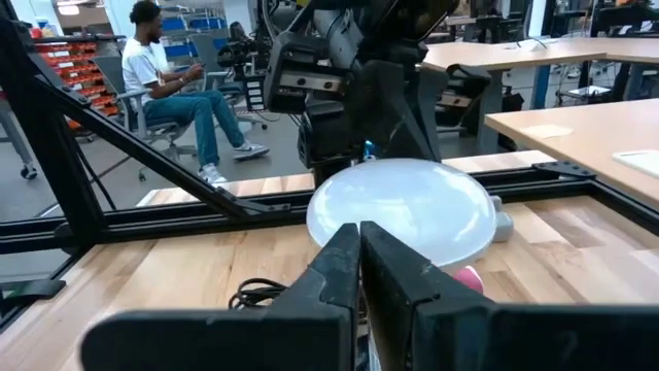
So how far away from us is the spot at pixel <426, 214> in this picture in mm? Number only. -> 138
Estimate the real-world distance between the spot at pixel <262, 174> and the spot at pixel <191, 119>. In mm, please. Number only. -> 701
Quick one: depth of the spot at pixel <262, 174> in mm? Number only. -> 2413
